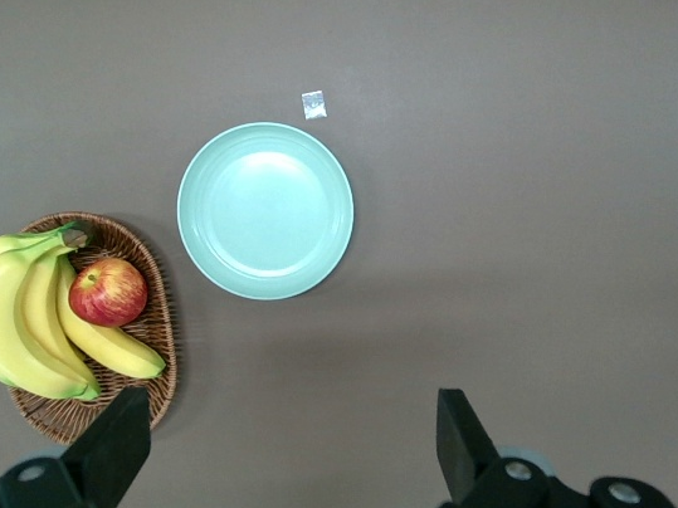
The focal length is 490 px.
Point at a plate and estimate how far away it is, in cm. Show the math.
Pixel: (264, 201)
Edges: (265, 122), (265, 299)
Size in pixels = 299 - 122 = 177 px
Actual size ≈ 19.9 cm
Depth = focal length × actual size / size in pixels = 490 × 19.9 / 177 = 55.1 cm
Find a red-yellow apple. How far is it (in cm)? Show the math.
Pixel: (108, 291)
Edges: (69, 292), (146, 292)
Size in pixels = 146 - 69 = 77 px
Actual size ≈ 7.9 cm
Depth = focal length × actual size / size in pixels = 490 × 7.9 / 77 = 50.3 cm
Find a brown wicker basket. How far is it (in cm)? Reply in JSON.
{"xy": [63, 419], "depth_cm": 58.6}
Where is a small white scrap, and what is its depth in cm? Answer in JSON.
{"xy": [312, 101], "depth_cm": 55.5}
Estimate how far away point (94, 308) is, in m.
0.51
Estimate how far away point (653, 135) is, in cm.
53.6
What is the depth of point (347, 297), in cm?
56.7
